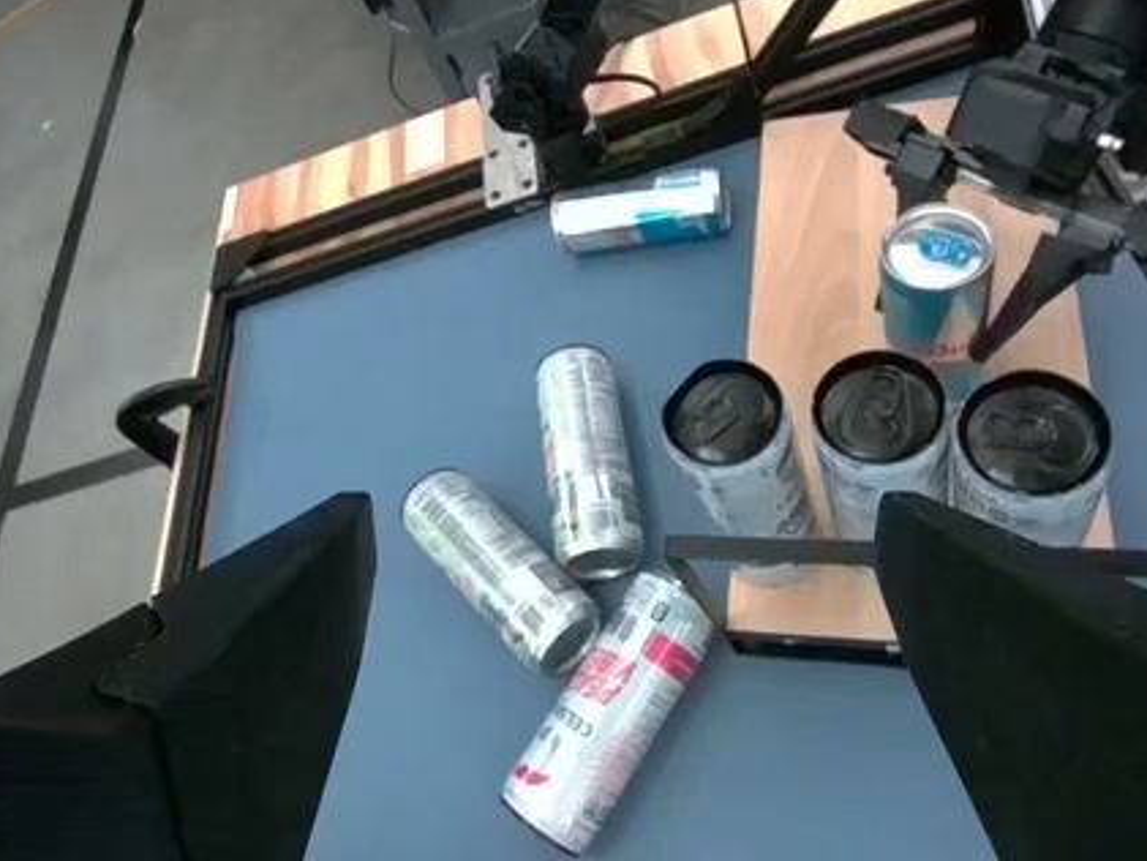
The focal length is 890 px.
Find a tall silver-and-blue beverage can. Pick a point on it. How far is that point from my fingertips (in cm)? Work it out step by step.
Where the fingertips would meet: pixel (627, 533), depth ≈ 11.0 cm
Tall silver-and-blue beverage can: pixel (938, 243), depth ≈ 43.7 cm
Forward = object depth - fingertip depth = 43.7 - 11.0 = 32.7 cm
Right of the fingertips ≈ 18.5 cm
Down from the fingertips ≈ -8.6 cm
Total distance = sqrt(forward^2 + right^2 + down^2) = sqrt(32.7^2 + 18.5^2 + (-8.6)^2) = 38.5 cm
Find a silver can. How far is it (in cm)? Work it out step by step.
Position in the image: (878, 407)
Opposite edges: (815, 445), (946, 445)
Size in pixels = 946 - 815 = 131 px
True size ≈ 5.1 cm
Distance from the camera = focal length * true size / size in pixels = 890 * 5.1 / 131 = 34.6 cm
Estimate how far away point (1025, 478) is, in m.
0.334
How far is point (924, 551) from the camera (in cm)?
9.4
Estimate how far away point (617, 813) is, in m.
0.509
